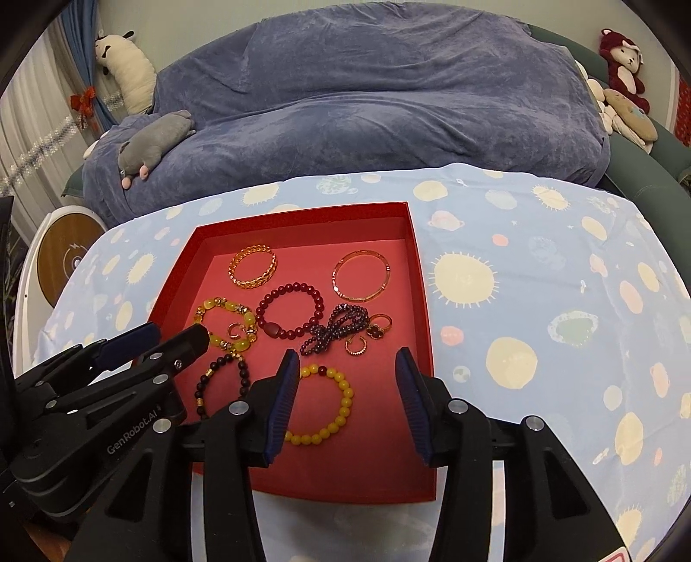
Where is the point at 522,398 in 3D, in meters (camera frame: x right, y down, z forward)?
(0.134, 0.082, 0.161)

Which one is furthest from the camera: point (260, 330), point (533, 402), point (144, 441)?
point (260, 330)

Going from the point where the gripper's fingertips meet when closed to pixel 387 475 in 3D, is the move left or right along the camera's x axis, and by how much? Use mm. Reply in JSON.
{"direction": "right", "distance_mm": 26}

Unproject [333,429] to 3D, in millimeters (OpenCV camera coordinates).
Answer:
(-10, 95, 168)

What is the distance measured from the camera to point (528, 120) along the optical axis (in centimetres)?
60.6

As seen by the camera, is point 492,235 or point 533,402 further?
point 492,235

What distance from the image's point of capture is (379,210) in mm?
251

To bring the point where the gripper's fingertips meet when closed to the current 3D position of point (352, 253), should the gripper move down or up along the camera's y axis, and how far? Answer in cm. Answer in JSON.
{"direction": "up", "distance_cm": 7.5}

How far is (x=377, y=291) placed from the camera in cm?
23.9

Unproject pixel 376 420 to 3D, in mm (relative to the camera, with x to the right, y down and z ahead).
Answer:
(21, 91, 174)

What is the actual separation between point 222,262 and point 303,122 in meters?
0.653

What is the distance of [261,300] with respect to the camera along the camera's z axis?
24.8 centimetres

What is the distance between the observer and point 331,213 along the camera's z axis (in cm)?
25.7

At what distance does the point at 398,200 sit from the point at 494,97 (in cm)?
88.2

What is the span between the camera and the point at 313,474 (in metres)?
0.154

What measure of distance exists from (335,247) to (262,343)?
126 millimetres

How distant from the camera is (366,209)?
0.822 feet

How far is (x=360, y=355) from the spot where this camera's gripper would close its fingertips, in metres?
0.079

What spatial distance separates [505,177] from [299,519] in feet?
1.560

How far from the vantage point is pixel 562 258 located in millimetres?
230

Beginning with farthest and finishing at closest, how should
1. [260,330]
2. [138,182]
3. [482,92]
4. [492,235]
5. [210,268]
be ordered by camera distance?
[138,182] → [482,92] → [210,268] → [492,235] → [260,330]

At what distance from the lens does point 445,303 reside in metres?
0.224

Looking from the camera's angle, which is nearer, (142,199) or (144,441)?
(144,441)

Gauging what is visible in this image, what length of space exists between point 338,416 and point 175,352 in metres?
0.116

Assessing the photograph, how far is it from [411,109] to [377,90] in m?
0.306

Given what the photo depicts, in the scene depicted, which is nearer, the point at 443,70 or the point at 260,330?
the point at 260,330

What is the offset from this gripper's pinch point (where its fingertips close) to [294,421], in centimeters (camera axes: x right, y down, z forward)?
(-4.0, 6.0, 5.1)
